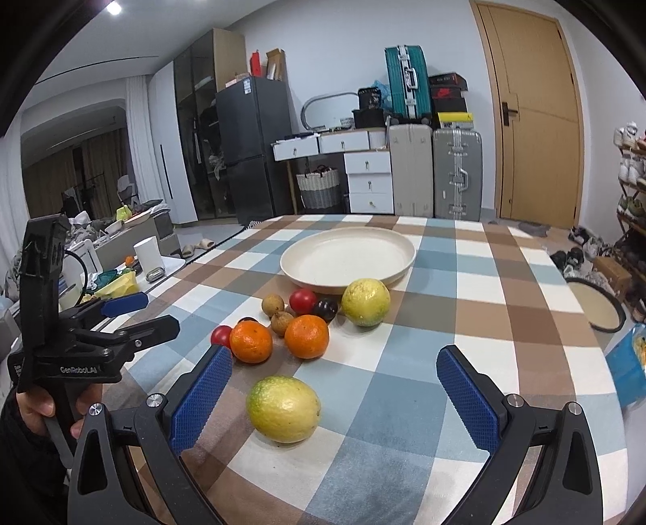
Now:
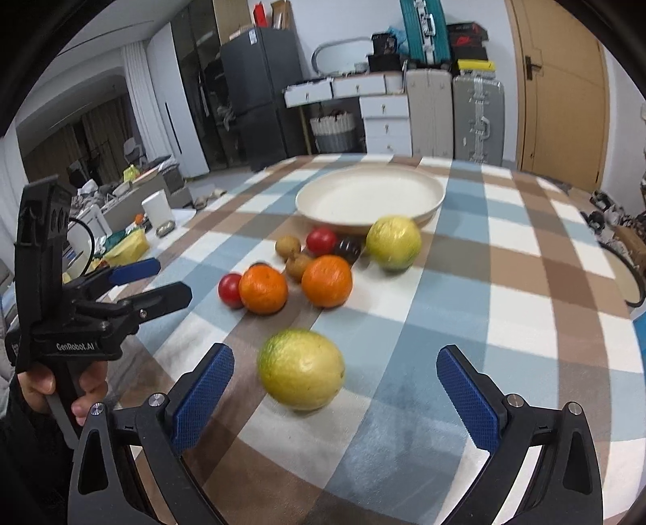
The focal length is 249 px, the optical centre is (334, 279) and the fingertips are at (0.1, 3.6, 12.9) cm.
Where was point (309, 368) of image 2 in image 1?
[290, 406]
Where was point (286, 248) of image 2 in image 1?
[271, 306]
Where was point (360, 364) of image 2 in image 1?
[335, 407]
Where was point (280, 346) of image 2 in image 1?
[266, 388]
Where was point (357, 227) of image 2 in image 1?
[335, 288]
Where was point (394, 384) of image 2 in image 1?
[365, 423]
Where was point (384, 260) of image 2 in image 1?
[356, 318]
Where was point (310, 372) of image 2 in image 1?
[291, 409]
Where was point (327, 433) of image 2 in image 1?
[306, 463]
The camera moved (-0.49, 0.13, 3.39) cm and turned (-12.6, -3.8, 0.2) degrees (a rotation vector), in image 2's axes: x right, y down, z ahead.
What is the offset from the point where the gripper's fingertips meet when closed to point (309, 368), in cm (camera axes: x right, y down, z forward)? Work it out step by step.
Match in image 1: (290, 406)
Lens distortion: too large to triangulate
Estimated depth ≈ 13.0 cm
Right of the camera ≈ -1.4 cm
Down from the camera ≈ 4.9 cm
From the fingertips = (right, down, depth) - fingertips = (-1.4, 4.9, 13.0) - (0.1, 3.6, 12.9) = (-1.5, 1.3, 0.1) cm
If I closed now, would that point be between the fingertips? maybe
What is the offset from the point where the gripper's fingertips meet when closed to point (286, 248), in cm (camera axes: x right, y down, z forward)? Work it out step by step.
Match in image 1: (271, 306)
Lens distortion: small
Without the rotation = (271, 306) rotated by (12.6, 3.8, -0.2) degrees = (288, 251)
Shift in y = 251 - 248 = 3 px, too small to triangulate
Estimated depth ≈ 26.6 cm
Right of the camera ≈ -5.3 cm
Down from the camera ≈ -3.4 cm
From the fingertips = (right, down, depth) - fingertips = (-5.3, -3.4, 26.6) - (0.1, 3.6, 12.9) = (-5.4, -7.0, 13.7) cm
If I closed now, would that point be between the fingertips? no
